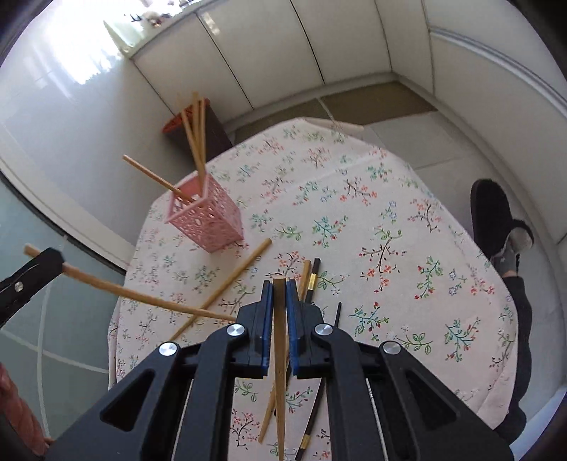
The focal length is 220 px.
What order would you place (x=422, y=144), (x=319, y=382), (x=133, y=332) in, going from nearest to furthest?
(x=319, y=382)
(x=133, y=332)
(x=422, y=144)

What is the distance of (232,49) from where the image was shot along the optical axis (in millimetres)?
714

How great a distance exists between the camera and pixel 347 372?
55 mm

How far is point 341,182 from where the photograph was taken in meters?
0.317

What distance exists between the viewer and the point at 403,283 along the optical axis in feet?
0.687

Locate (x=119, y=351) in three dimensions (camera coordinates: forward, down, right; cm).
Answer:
(30.5, 23.6, -32.3)

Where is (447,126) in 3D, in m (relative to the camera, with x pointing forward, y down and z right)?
(0.598, -0.430, 0.670)

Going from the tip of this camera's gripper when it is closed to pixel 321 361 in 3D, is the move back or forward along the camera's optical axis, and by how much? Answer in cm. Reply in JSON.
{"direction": "back", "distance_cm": 6.3}

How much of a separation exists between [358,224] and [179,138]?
0.874 m

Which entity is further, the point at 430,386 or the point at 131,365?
the point at 131,365

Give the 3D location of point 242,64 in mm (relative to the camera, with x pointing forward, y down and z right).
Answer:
(789, -804, -173)

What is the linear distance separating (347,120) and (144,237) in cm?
86.6

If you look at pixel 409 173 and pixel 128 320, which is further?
pixel 128 320

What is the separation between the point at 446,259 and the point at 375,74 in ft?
3.752

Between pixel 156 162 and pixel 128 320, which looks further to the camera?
pixel 156 162

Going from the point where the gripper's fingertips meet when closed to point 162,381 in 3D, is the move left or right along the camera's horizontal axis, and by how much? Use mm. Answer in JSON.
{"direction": "left", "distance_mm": 37}

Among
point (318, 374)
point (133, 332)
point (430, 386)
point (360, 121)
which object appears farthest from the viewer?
point (360, 121)

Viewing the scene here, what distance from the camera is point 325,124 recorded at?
45.9 cm

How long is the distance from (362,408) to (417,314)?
19.4 centimetres

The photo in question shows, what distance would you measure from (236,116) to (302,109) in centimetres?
35.7

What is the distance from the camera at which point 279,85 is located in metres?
0.914

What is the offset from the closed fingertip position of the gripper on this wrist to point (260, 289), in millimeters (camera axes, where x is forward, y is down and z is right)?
(147, 34, -25)

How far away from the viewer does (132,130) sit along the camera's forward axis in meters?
0.663

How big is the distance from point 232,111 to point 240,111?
0.044 meters

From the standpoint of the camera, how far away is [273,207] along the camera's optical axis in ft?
1.125

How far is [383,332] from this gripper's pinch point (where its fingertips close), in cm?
14.0

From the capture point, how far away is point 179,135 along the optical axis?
804mm
